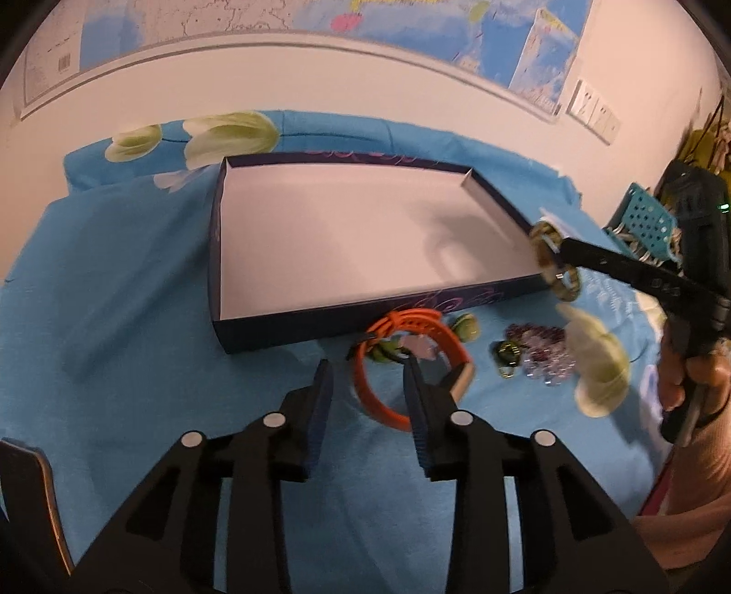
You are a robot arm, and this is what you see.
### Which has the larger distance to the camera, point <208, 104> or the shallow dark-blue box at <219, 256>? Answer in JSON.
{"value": "point <208, 104>"}

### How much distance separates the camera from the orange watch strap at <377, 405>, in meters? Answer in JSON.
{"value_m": 0.133}

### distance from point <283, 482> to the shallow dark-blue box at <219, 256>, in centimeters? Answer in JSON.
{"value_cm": 13.1}

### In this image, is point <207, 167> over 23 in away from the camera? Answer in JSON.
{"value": false}

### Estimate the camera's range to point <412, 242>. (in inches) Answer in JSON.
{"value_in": 9.2}

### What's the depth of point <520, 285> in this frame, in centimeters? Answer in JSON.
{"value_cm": 20.3}

